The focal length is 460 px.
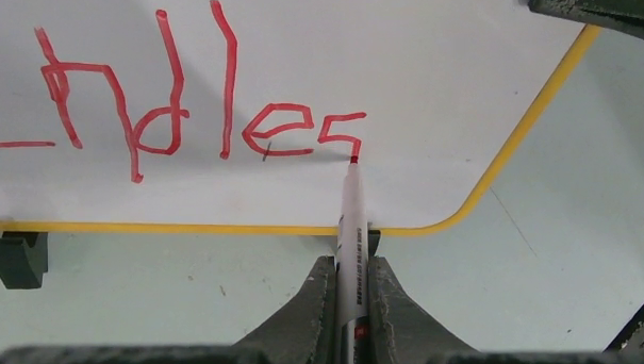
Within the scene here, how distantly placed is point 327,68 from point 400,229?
10.4 centimetres

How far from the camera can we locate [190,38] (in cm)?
14.1

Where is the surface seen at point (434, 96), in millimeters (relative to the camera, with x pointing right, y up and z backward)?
(41, 31, -165)

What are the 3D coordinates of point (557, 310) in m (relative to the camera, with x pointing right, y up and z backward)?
(0.159, -0.086, -0.291)

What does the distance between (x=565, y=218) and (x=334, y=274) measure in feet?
0.762

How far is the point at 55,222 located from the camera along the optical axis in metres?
0.201

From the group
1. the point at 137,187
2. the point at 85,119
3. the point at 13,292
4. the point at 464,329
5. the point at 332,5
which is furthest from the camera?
the point at 464,329

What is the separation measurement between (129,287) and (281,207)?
0.091m

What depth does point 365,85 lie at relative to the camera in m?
0.160

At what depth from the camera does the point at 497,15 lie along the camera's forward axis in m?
0.143

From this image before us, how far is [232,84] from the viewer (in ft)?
0.508

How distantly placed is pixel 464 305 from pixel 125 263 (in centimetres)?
19.4

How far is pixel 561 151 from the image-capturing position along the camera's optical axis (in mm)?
288

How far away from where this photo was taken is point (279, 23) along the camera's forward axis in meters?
0.139

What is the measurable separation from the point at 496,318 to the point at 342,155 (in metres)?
0.172

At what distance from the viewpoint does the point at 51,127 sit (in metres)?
0.161

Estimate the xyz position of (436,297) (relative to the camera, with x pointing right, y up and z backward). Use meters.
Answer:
(0.070, -0.070, -0.271)

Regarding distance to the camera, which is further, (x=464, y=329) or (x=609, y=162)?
(x=609, y=162)

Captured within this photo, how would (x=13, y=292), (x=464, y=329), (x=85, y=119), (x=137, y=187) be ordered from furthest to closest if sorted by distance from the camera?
(x=464, y=329) > (x=13, y=292) > (x=137, y=187) > (x=85, y=119)

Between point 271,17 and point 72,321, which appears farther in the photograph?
point 72,321

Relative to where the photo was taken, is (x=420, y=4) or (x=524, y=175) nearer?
(x=420, y=4)

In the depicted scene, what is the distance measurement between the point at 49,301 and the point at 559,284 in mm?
296

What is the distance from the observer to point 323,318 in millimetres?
89
